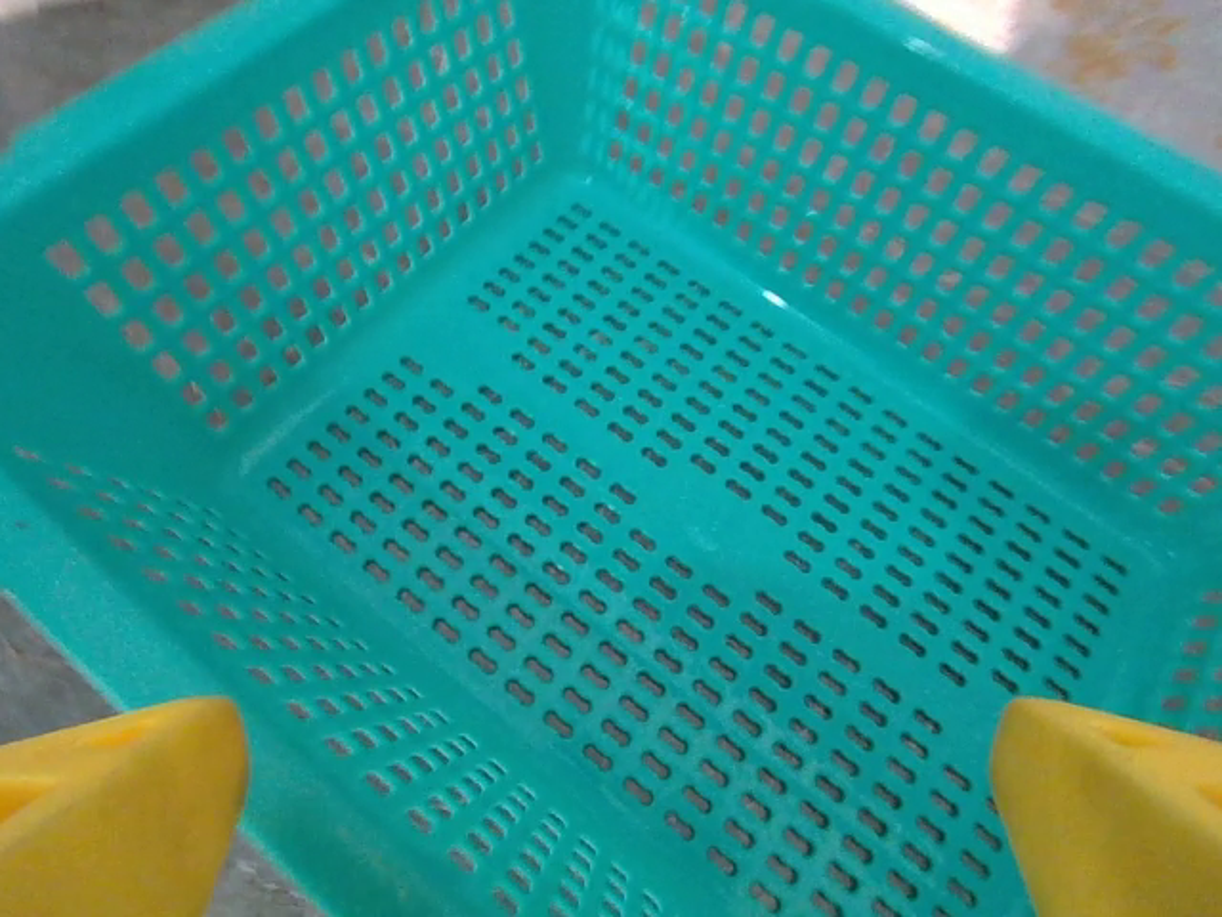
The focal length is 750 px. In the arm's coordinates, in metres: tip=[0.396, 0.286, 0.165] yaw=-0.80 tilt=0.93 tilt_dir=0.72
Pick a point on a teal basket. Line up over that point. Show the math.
Teal basket: at (621, 411)
Spot straight below the gripper: (584, 791)
Gap right in the picture ≈ 0.010 m
Gap up in the picture ≈ 0.127 m
Picture right, in the arm's axes = (cos(yaw), sin(yaw)) = (cos(-0.80), sin(-0.80)) = (0.697, -0.717)
Picture up, in the arm's axes = (-sin(yaw), cos(yaw)) = (0.717, 0.697)
Move = gap right × picture right + gap up × picture up = 0.010 × (0.697, -0.717) + 0.127 × (0.717, 0.697) = (0.098, 0.081) m
Goal = tip + move = (0.396, 0.286) + (0.098, 0.081) = (0.494, 0.367) m
Distance to move = √(0.098² + 0.081²) = 0.127 m
Lined up before moving (within 0.02 m)? 0.127 ≥ 0.02, so no
